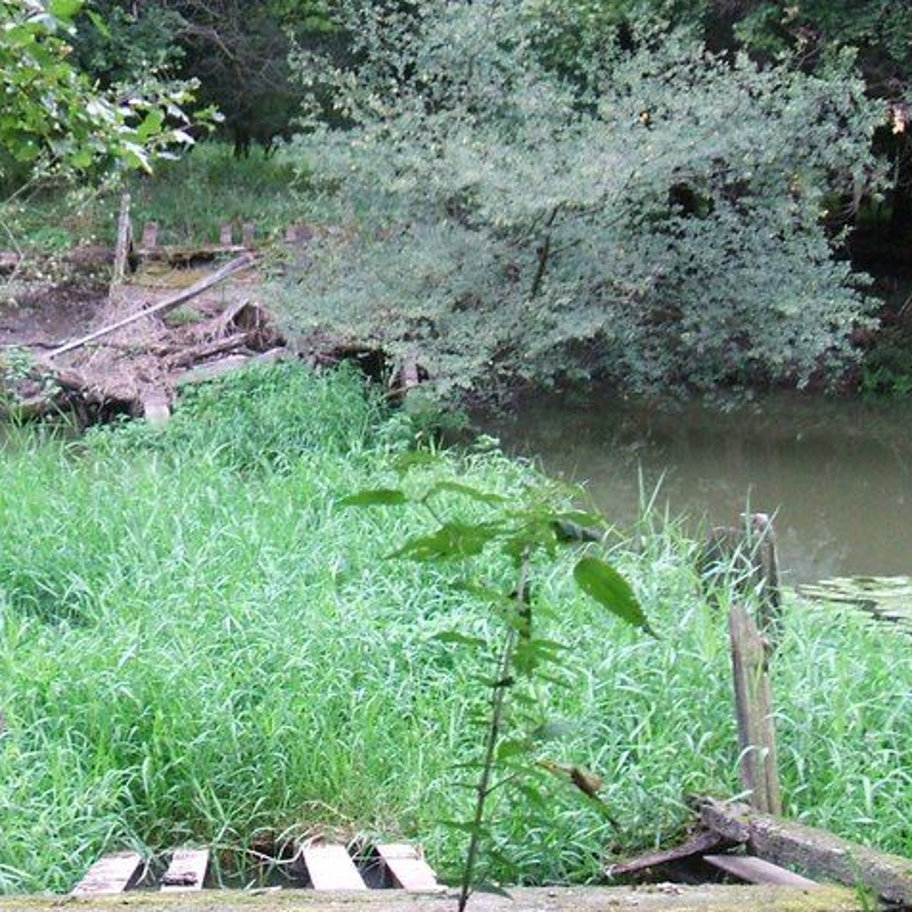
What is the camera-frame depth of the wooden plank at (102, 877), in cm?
479.7
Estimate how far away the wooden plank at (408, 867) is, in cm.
485.5
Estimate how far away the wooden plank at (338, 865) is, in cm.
503.5
